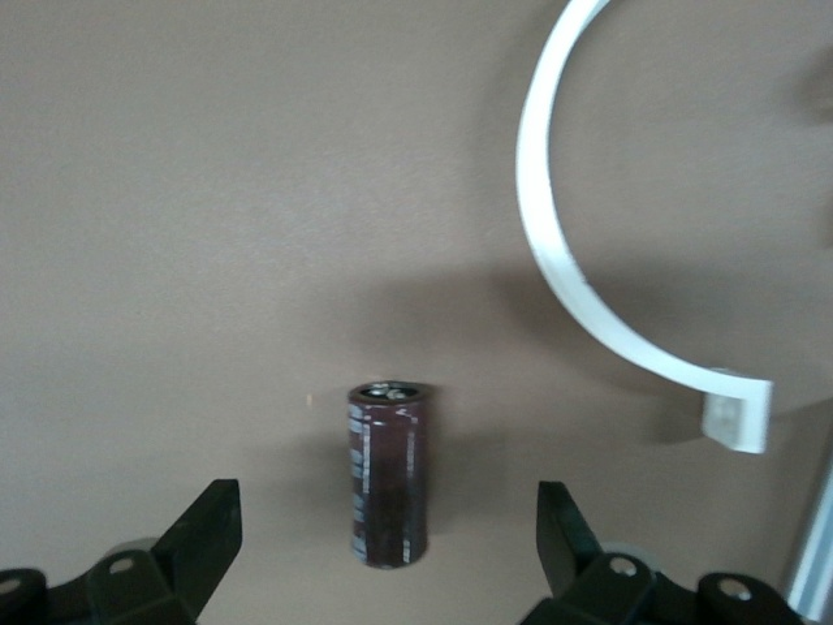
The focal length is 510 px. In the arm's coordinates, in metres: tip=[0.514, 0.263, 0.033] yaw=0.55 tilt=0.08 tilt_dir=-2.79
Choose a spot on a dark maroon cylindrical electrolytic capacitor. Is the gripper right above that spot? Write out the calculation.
Dark maroon cylindrical electrolytic capacitor: pixel (388, 475)
Going straight down, the gripper lands at: (395, 489)
Gap right in the image ≈ -0.002 m
Gap up in the image ≈ 0.005 m
Image right, in the arm's axes = (cos(yaw), sin(yaw)) = (cos(0.55), sin(0.55)) = (0.853, 0.523)
Image up, in the arm's axes = (-sin(yaw), cos(yaw)) = (-0.523, 0.853)
Move = gap right × image right + gap up × image up = -0.002 × (0.853, 0.523) + 0.005 × (-0.523, 0.853) = (-0.004, 0.003) m
Goal = tip + move = (0.514, 0.263) + (-0.004, 0.003) = (0.510, 0.266) m
Length of the move = √((-0.004)² + 0.003²) = 0.005 m
Lined up (within 0.02 m)? 0.005 < 0.02, so yes
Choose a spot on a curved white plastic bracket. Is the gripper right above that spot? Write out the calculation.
Curved white plastic bracket: pixel (557, 266)
Going straight down, the gripper lands at: (395, 489)
Gap right in the image ≈ 0.056 m
Gap up in the image ≈ 0.077 m
Image right, in the arm's axes = (cos(yaw), sin(yaw)) = (cos(0.55), sin(0.55)) = (0.853, 0.523)
Image up, in the arm's axes = (-sin(yaw), cos(yaw)) = (-0.523, 0.853)
Move = gap right × image right + gap up × image up = 0.056 × (0.853, 0.523) + 0.077 × (-0.523, 0.853) = (0.007, 0.095) m
Goal = tip + move = (0.514, 0.263) + (0.007, 0.095) = (0.521, 0.358) m
Length of the move = √(0.007² + 0.095²) = 0.095 m
Lined up (within 0.02 m)? 0.095 ≥ 0.02, so no
